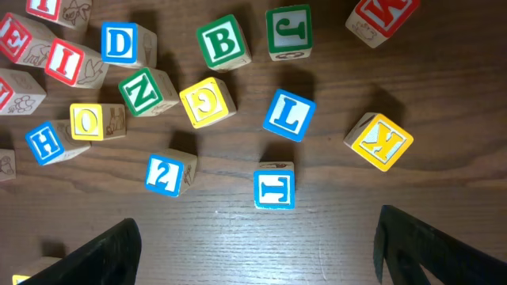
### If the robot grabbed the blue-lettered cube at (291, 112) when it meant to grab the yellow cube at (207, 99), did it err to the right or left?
Right

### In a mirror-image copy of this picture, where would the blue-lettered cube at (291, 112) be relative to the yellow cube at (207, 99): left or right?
Left

